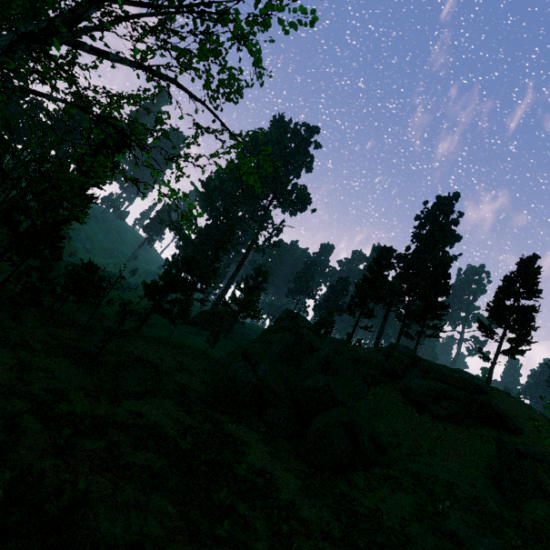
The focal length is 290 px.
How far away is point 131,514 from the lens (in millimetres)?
7040

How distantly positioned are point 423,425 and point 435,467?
435 centimetres

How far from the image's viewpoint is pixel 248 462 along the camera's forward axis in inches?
548

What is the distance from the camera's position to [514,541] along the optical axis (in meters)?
13.9

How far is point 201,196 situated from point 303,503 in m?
72.6

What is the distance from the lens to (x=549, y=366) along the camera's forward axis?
70.5 m

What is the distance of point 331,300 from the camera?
238 feet

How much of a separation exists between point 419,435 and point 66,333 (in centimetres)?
2992

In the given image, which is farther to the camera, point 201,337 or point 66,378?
point 201,337

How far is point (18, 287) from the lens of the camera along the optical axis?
40339mm

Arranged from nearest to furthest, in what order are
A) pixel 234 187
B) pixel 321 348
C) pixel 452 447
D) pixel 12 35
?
1. pixel 12 35
2. pixel 452 447
3. pixel 321 348
4. pixel 234 187

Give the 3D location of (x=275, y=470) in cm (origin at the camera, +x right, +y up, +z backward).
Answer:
(5, -987, -1487)

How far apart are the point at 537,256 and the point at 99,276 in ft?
186

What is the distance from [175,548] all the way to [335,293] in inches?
2691

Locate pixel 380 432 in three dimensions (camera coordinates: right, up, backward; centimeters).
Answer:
(834, -1239, -2306)

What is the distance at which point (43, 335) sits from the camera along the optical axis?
20974mm

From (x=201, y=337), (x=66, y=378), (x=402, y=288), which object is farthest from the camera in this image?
(x=402, y=288)

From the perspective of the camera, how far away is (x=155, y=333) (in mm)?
41701

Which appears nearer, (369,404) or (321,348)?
(369,404)

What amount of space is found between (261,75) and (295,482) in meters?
18.4

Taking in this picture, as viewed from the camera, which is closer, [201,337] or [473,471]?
[473,471]

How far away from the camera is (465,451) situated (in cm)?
2087

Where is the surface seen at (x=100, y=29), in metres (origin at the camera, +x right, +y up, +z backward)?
(-4.57, 6.43, -7.57)
